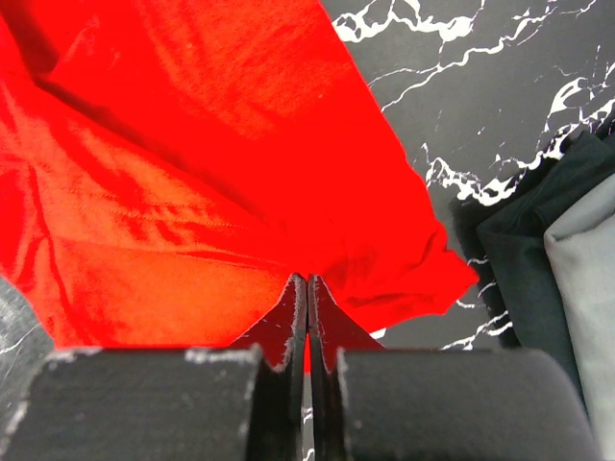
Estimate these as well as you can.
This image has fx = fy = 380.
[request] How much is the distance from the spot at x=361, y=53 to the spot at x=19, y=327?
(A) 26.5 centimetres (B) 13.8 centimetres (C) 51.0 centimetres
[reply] A
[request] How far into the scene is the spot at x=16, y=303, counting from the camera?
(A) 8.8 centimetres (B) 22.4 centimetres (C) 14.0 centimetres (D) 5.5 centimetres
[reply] B
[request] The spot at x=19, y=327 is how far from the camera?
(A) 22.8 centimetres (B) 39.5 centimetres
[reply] A
